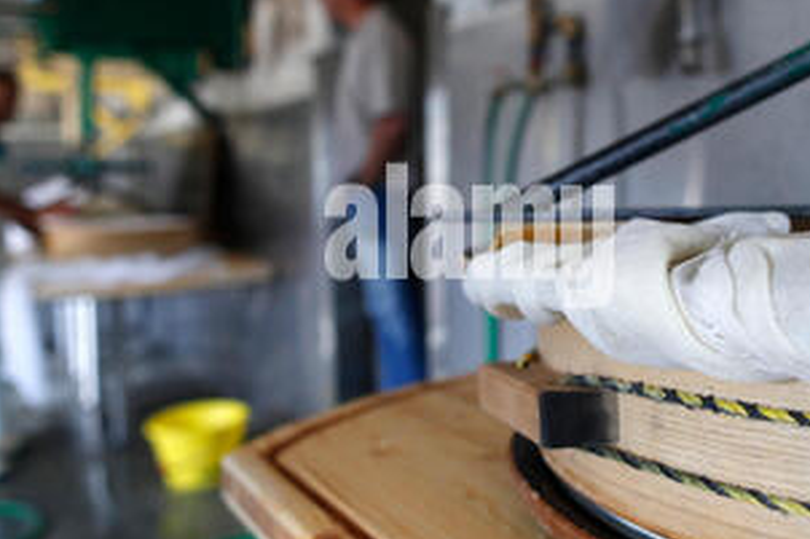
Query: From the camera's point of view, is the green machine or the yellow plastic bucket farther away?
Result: green machine
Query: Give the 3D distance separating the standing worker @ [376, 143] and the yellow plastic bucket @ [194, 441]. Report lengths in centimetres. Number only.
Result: 123
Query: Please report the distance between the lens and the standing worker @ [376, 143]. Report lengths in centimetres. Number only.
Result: 329
